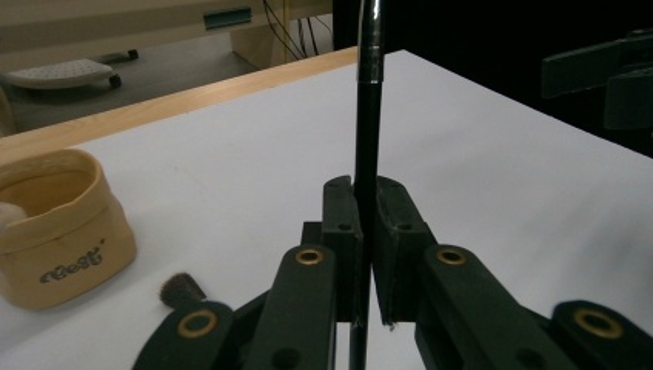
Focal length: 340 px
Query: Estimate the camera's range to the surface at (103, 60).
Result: about 1.86 metres
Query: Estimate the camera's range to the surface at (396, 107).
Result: about 0.45 metres
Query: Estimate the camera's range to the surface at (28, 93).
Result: about 1.58 metres
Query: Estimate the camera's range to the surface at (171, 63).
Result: about 1.89 metres
